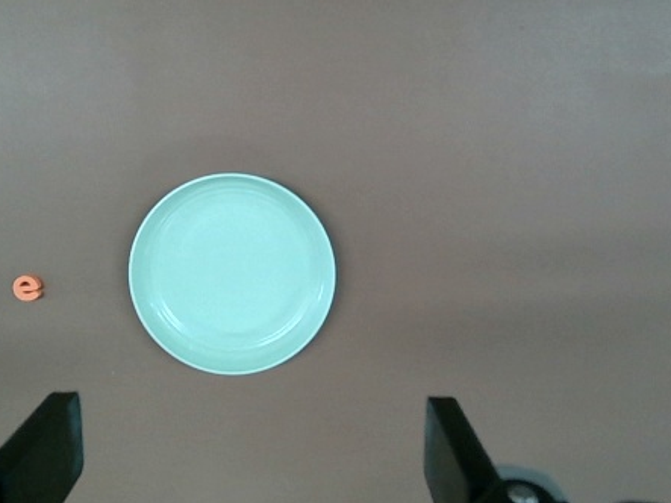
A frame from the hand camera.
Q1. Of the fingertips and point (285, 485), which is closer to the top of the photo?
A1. the fingertips

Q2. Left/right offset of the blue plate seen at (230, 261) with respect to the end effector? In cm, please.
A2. left 5.1 cm

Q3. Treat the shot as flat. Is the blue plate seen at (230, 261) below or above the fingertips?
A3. above

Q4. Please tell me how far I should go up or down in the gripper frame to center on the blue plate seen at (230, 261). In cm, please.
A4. down 5.3 cm

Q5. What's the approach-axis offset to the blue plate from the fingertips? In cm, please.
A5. 41.7 cm

